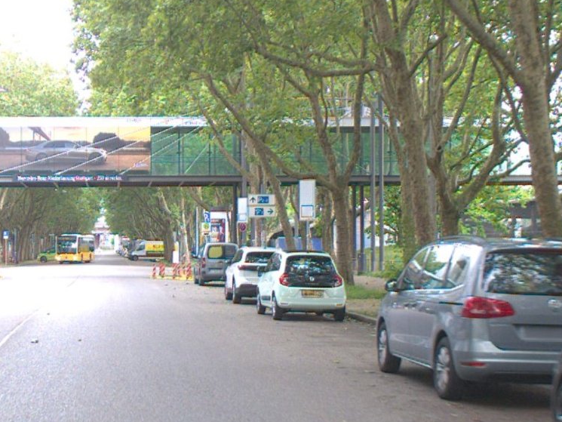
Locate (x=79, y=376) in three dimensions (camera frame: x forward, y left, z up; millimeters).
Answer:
(14440, 2416, -1891)

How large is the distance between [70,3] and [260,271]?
11.2m

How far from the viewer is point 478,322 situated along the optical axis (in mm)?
12815

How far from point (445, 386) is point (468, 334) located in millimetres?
586

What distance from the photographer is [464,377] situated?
13120 millimetres

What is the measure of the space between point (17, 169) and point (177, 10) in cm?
3491

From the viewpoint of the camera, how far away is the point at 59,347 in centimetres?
1875

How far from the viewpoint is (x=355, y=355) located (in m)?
18.6

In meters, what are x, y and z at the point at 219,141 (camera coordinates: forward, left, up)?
(57.86, 2.90, 3.13)

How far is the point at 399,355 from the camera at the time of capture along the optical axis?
15988 mm

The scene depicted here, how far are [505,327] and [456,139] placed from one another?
44890 mm

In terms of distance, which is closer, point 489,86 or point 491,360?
point 491,360

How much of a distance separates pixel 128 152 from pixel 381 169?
13357mm

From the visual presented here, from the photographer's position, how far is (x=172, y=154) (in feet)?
212

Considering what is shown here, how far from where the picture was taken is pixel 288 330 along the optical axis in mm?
24280

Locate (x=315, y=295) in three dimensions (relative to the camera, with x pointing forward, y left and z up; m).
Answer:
(27.79, -0.77, -1.82)

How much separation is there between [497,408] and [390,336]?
12.4ft

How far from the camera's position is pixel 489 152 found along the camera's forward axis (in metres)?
61.2

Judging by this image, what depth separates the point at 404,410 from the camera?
12148 millimetres
